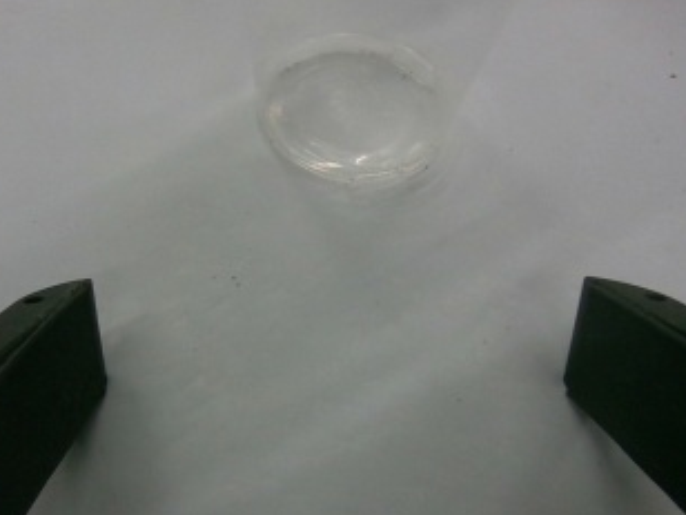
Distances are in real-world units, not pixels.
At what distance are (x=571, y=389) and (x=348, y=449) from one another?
0.150 ft

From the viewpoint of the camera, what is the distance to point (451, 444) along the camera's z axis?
3.66 inches

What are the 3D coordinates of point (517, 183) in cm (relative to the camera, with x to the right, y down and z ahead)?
(4.3, -1.8, 12.3)

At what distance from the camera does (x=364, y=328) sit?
4.01 inches

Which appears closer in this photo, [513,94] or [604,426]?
[604,426]

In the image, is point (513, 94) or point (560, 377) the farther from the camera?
point (513, 94)

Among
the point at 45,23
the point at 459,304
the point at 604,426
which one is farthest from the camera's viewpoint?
the point at 45,23

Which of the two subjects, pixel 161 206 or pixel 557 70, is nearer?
pixel 161 206

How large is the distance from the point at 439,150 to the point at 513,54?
0.04m

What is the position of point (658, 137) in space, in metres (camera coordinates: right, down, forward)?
(0.082, -0.032, 0.135)

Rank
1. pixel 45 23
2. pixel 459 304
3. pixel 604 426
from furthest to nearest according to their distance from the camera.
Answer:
pixel 45 23 → pixel 459 304 → pixel 604 426

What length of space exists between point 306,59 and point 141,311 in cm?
8.4

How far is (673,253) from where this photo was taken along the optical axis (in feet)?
0.39

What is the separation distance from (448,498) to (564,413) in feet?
0.10

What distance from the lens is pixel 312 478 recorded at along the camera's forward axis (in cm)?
8.8

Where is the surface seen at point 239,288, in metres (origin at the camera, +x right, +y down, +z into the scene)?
(-0.023, 0.007, 0.103)

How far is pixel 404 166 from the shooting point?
0.402 feet

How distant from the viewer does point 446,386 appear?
0.10 m

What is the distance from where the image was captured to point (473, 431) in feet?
0.31

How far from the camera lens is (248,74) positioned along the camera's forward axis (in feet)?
0.43

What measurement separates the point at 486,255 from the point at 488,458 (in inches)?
1.71

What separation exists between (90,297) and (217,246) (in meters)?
0.04

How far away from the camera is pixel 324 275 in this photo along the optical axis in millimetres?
106
